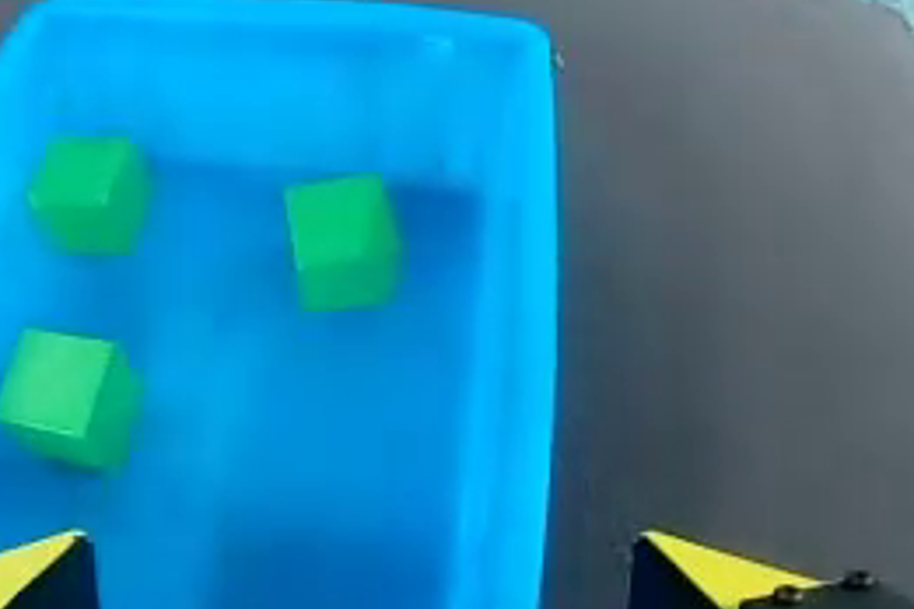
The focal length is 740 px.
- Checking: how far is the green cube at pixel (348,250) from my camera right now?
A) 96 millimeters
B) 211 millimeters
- B)
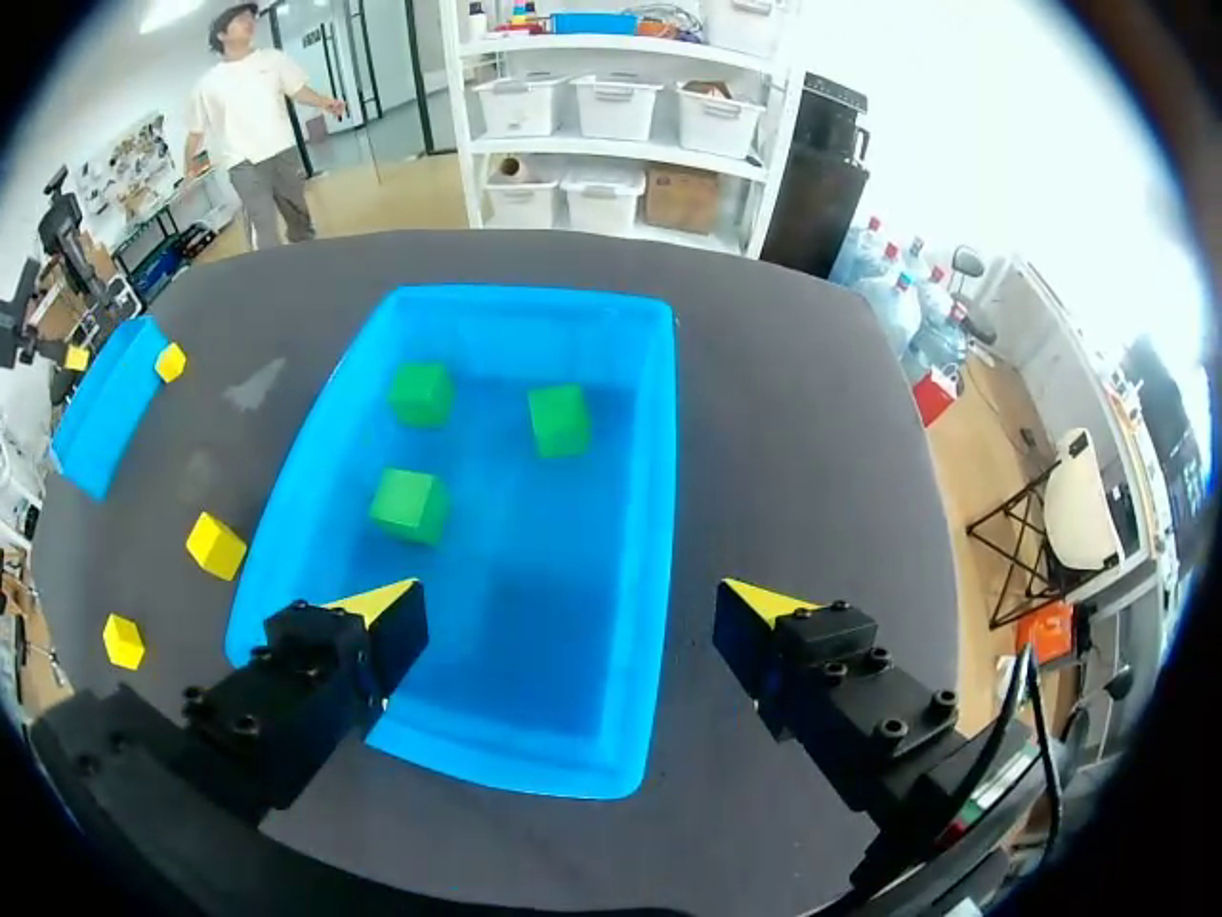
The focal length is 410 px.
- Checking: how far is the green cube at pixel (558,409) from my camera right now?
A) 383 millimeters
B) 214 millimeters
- B)
